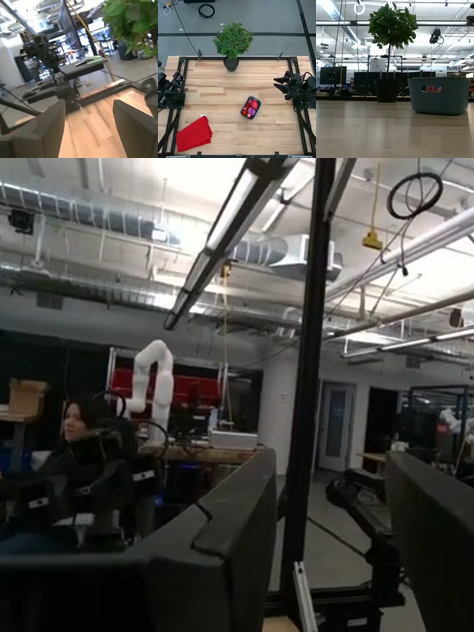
[request] depth check: the point at (420, 204) beyond the point at (259, 360)?
[reply] no
[request] Please report the distance between the lens and the point at (146, 299).
[reply] 16.9 feet
[request] How far is the point at (288, 204) from where the picture was taken?
[reply] 12.0 feet
[request] how far apart the point at (259, 360) and the point at (275, 352)
[reply] 0.8 feet
[request] What depth would a depth sensor at the camera report for the point at (462, 242)?
[reply] 12.2 feet
